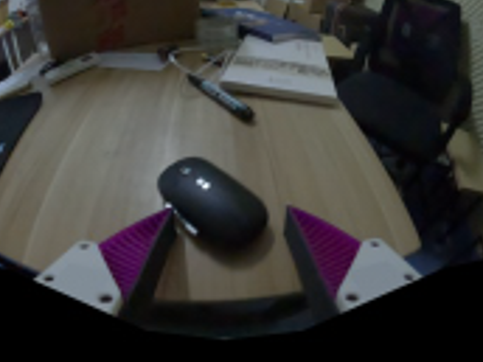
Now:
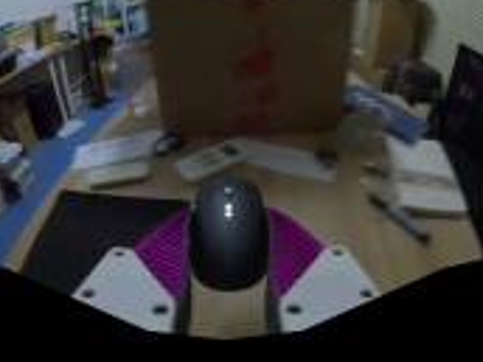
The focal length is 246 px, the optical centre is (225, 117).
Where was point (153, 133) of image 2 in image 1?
[46, 61]
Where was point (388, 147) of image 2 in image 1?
[243, 43]
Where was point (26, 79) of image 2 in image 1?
out of view
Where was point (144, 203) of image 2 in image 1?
[17, 99]
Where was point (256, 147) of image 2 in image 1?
[113, 55]
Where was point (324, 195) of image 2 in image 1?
[146, 79]
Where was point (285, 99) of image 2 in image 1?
[135, 12]
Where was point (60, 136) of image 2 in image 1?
hidden
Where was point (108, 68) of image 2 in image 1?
hidden
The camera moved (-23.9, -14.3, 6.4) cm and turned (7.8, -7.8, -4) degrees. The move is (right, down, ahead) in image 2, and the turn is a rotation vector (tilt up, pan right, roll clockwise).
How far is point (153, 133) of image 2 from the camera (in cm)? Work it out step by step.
In image 1: (46, 61)
Lens distortion: too large to triangulate
Estimated depth ≈ 54.9 cm
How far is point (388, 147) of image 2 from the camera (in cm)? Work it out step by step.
In image 1: (243, 43)
Lens distortion: too large to triangulate
Estimated depth ≈ 43.6 cm
